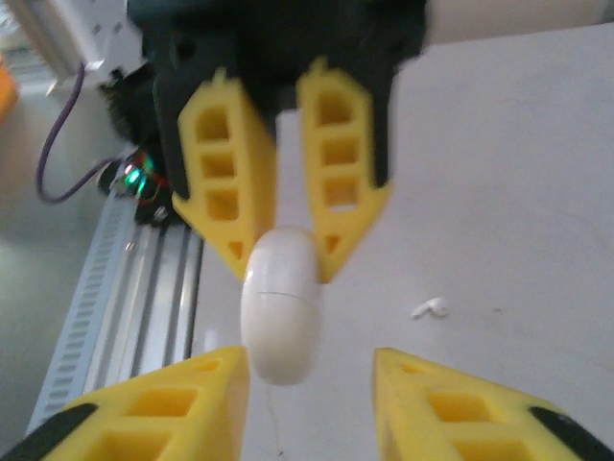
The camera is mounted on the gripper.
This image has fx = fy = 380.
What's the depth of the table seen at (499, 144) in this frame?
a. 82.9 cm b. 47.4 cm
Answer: b. 47.4 cm
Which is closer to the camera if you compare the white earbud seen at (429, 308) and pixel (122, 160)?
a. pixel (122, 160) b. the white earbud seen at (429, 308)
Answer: b. the white earbud seen at (429, 308)
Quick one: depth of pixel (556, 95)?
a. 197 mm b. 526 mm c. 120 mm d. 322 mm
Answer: b. 526 mm
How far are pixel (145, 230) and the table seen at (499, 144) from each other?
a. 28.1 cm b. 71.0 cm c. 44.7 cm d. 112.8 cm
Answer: c. 44.7 cm
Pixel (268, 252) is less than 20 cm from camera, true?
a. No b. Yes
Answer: b. Yes
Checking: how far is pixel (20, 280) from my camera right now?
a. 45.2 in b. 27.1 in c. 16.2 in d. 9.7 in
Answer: c. 16.2 in
